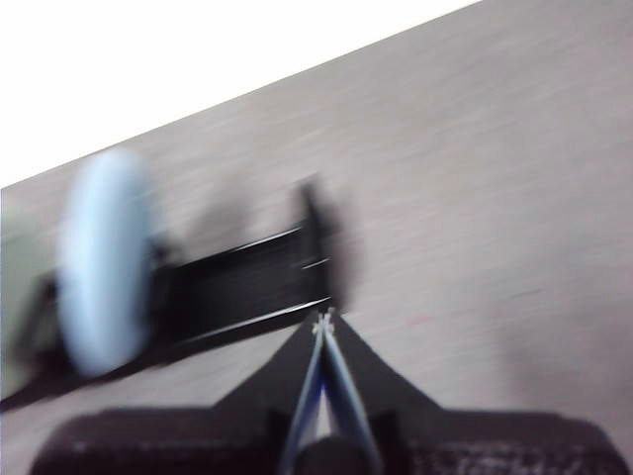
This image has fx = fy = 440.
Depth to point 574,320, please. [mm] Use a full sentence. The camera sees point 574,320 at a depth of 350 mm.
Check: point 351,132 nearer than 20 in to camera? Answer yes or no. No.
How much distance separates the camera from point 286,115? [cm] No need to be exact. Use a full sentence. The estimated depth of point 286,115 from the camera is 69 cm.
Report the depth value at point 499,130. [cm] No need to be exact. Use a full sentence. Point 499,130 has a depth from the camera of 51 cm.
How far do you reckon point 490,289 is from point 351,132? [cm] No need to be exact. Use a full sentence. The vector from point 490,289 to point 351,132 has a length of 31 cm.
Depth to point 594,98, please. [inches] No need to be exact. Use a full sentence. Point 594,98 sits 20 in from the camera.
